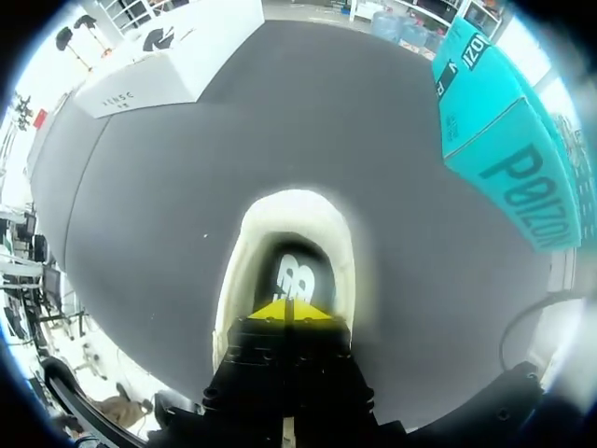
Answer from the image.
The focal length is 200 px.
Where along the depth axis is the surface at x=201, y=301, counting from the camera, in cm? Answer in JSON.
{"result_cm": 18.0}
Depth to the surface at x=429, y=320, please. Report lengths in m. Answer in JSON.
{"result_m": 0.166}
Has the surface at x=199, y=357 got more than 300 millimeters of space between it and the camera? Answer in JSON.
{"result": false}
